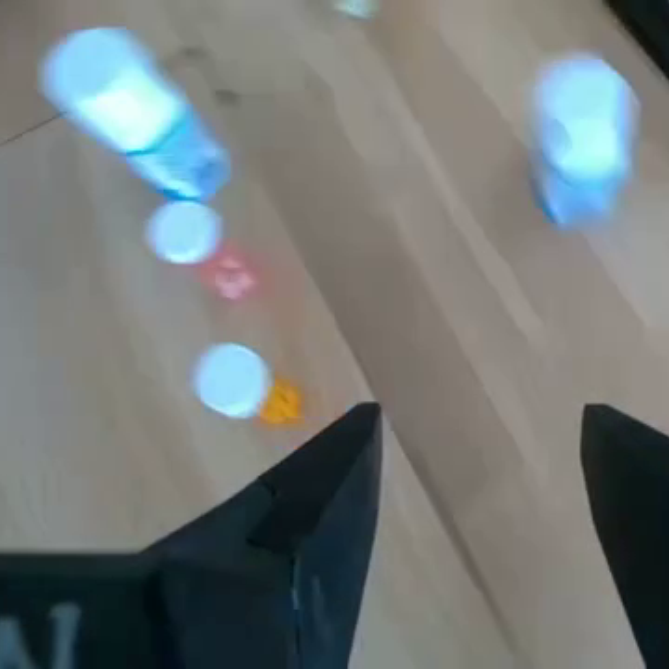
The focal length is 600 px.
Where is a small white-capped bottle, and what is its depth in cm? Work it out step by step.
Location: (103, 82)
Edge pixels: (108, 145), (171, 82)
Size in the image = sqrt((171 - 108)^2 + (145 - 82)^2) = 89 px
Physical size: about 4.0 cm
Depth = focal length * physical size / size in the image = 600 * 4.0 / 89 = 27.0 cm
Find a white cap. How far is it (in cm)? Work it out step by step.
Location: (231, 378)
Edge pixels: (217, 409), (248, 347)
Size in the image = sqrt((248 - 217)^2 + (409 - 347)^2) = 69 px
Physical size: about 2.6 cm
Depth = focal length * physical size / size in the image = 600 * 2.6 / 69 = 22.6 cm
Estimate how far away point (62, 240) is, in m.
0.329
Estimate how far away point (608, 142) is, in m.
0.282
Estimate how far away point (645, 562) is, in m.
0.081
